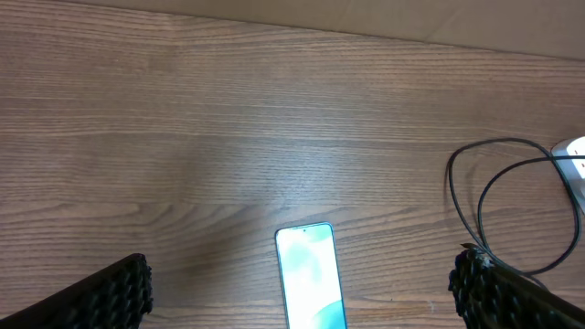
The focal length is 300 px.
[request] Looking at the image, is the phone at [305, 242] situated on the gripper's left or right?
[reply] Right
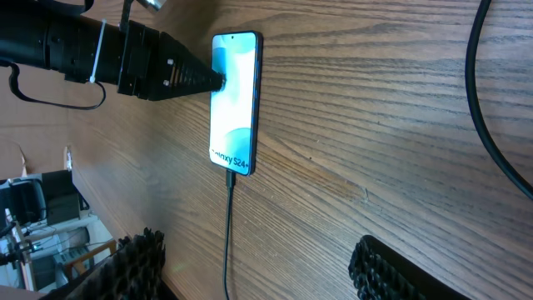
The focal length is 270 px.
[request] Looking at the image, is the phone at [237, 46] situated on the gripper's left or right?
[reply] Left
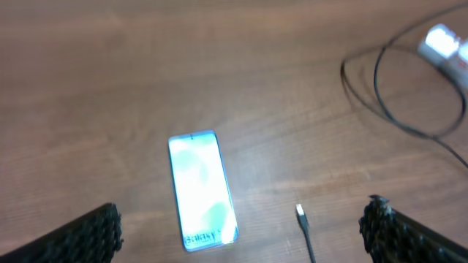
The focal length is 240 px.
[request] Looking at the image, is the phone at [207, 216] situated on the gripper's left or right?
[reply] Left
